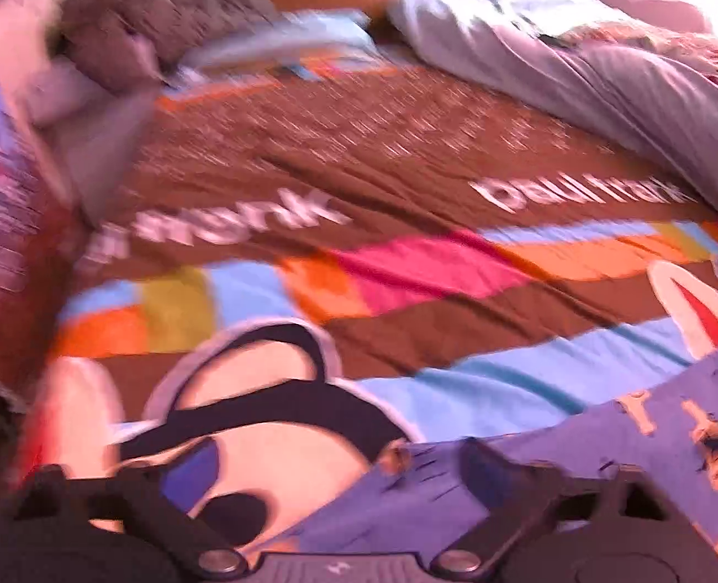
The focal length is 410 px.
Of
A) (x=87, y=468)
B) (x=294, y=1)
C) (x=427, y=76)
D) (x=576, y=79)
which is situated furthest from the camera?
(x=294, y=1)

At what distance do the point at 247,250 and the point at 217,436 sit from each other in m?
0.202

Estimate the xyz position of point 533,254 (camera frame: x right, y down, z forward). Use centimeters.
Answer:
(17.0, -3.9, 37.4)

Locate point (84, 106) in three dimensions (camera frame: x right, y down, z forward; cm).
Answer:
(-82.4, -60.6, 96.1)

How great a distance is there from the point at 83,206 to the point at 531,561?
1.588 metres

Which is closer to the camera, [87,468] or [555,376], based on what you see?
[87,468]

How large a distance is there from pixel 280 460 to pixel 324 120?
631mm

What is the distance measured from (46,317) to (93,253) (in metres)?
0.553

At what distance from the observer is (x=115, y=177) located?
3.899 feet

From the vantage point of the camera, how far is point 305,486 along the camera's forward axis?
199 millimetres

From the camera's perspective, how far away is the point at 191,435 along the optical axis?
219mm

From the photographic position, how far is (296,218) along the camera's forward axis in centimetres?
42.4

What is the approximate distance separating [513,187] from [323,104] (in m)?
0.475

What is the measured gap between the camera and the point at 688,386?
236 mm

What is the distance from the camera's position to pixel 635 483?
71mm

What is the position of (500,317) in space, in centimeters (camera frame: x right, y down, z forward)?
(11.1, 1.8, 30.9)

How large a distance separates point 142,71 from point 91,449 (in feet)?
3.614

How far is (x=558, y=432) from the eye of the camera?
22.2 cm

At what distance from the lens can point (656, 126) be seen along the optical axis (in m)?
0.531

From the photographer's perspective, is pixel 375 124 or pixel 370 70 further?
pixel 370 70

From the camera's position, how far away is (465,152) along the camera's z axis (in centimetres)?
57.0

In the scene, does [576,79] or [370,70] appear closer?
[576,79]

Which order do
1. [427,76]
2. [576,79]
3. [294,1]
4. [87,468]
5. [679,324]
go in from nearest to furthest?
[87,468] < [679,324] < [576,79] < [427,76] < [294,1]
